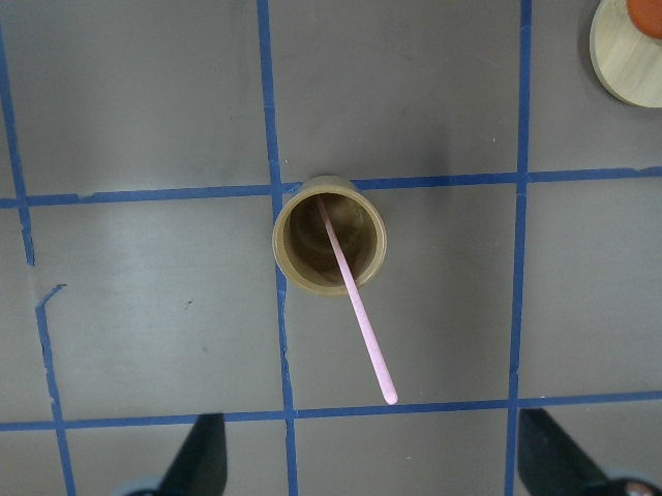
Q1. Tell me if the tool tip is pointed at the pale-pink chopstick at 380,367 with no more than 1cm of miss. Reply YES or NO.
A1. NO

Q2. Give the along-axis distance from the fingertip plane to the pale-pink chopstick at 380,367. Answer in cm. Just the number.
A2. 11.3

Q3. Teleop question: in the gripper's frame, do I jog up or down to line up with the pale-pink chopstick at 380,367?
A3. down

